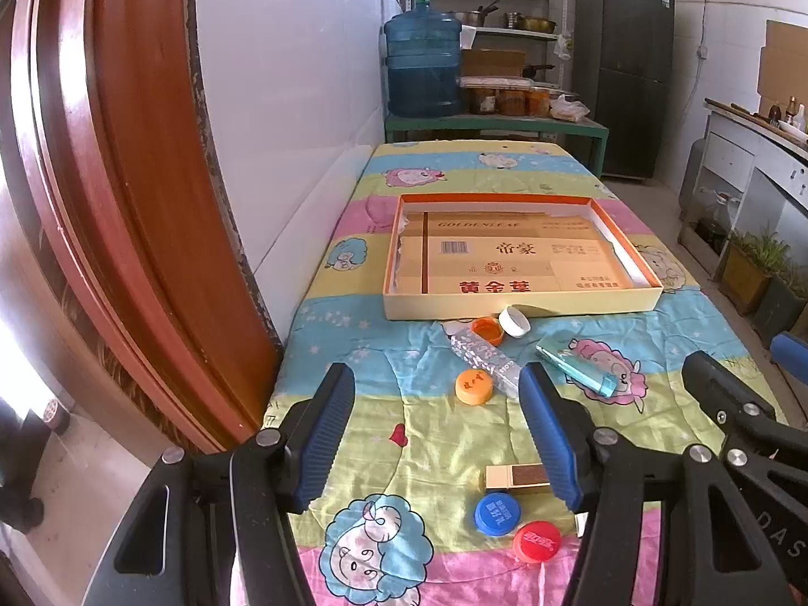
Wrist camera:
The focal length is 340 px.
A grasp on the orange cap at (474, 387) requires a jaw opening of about 30 mm.
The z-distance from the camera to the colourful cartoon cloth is 172 mm.
